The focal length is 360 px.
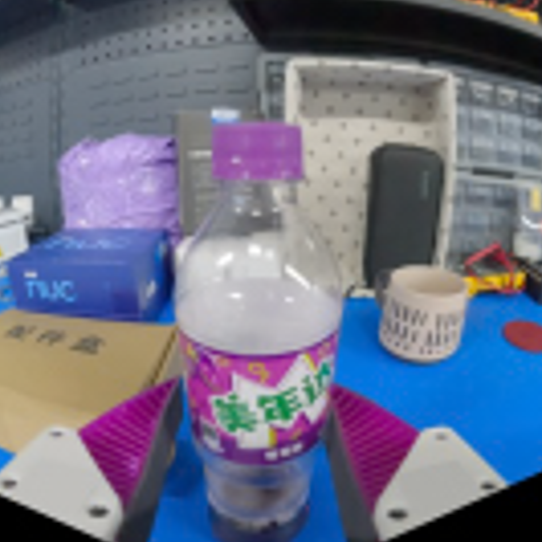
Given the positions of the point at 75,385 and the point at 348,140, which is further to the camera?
the point at 348,140

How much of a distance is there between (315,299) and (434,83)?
1.642ft

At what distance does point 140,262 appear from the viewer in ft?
1.320

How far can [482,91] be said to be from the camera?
48.2 cm

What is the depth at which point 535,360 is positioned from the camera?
341 millimetres

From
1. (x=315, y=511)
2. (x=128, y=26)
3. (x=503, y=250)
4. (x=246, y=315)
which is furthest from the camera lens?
(x=128, y=26)

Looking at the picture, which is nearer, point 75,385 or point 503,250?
point 75,385

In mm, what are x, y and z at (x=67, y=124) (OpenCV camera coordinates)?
(-521, -371, 751)

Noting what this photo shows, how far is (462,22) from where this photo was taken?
38.0 cm

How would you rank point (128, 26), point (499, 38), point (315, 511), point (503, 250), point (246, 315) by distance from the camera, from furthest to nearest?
point (128, 26) > point (503, 250) > point (499, 38) > point (315, 511) > point (246, 315)

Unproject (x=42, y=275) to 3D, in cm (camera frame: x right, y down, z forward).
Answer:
(-28.1, 1.0, 37.8)

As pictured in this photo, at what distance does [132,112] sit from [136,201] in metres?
0.336

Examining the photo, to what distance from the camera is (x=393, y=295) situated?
369mm

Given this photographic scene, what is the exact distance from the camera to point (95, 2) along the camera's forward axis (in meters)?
0.624

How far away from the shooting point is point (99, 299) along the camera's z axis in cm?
39.1

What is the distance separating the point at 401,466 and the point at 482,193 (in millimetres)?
607

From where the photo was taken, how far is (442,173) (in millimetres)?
464

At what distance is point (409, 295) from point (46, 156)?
926mm

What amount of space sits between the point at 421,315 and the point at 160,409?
0.968 feet

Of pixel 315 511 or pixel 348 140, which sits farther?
pixel 348 140

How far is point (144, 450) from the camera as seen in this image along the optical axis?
0.098 metres

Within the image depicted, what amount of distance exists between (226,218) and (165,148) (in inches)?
19.02

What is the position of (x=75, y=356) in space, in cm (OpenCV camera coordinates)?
(-16.4, 7.6, 26.4)
